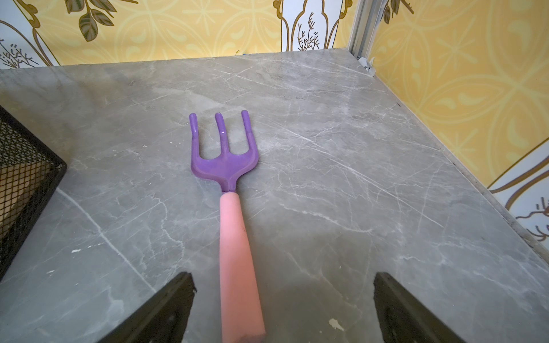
(1) Depth to point (356, 35), please.
Solution: 440mm
(2) does point (364, 305) exceed 300mm in distance from the camera
(yes/no)
Solution: No
(3) i need the depth for point (260, 227)
Solution: 170mm
(4) Which one's nearer, point (324, 30) or point (188, 124)?
Solution: Point (188, 124)
(5) Give me the range from the camera to point (409, 86).
Solution: 359mm
(6) Under 100mm from the camera, point (507, 44)? (yes/no)
Solution: No
(7) what's the real distance point (188, 124) to point (356, 35)
Solution: 419mm
